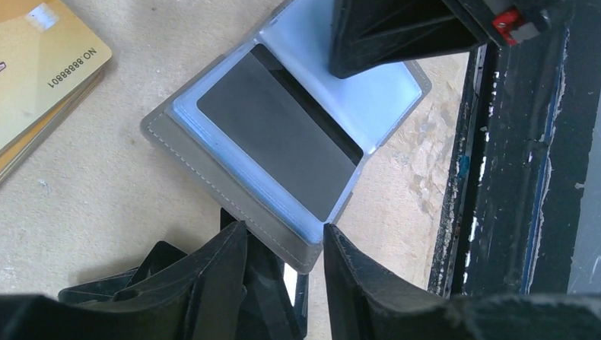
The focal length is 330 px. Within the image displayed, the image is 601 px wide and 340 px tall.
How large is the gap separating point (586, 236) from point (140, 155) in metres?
0.35

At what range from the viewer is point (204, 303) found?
0.08 metres

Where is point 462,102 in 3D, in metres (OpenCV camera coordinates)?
(0.117, -0.049, 0.236)

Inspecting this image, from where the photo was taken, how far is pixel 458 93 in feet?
0.77

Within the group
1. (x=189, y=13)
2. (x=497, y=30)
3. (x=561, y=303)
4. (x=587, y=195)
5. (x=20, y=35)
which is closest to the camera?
(x=561, y=303)

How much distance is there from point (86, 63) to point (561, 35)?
1.069 ft

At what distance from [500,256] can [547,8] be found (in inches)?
8.02

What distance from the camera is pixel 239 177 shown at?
15.0cm

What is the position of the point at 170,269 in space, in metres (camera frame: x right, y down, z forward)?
(-0.036, 0.028, 0.091)

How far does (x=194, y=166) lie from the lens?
0.14 metres

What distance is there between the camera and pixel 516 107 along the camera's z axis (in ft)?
0.81

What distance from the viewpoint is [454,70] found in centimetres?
23.2

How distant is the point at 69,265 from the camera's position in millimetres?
158

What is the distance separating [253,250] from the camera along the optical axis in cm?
18.6

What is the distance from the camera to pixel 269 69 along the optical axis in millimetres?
171

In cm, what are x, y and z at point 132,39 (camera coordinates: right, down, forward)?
(-8.4, -6.5, 16.4)

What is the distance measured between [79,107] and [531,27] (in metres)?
0.19

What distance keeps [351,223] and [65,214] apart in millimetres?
157

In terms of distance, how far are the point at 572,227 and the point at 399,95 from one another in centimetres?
20.0

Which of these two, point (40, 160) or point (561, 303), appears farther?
point (40, 160)

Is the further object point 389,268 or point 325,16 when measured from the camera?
point 389,268

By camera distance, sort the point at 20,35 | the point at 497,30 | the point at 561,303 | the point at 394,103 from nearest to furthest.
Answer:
the point at 561,303 → the point at 497,30 → the point at 20,35 → the point at 394,103

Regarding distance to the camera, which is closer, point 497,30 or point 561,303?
point 561,303
